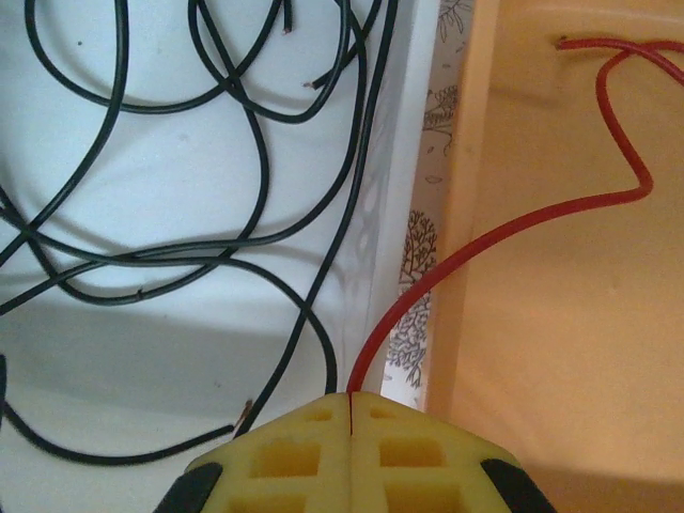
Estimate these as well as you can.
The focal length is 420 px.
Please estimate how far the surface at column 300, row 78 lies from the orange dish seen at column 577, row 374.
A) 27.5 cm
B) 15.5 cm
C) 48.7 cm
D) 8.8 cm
B)
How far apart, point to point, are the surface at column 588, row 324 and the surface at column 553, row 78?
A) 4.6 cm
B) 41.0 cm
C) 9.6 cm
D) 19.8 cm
C)
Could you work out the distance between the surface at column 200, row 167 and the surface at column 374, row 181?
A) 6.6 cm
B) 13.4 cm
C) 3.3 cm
A)
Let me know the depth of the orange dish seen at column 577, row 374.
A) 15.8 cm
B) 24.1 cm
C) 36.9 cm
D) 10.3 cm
A)
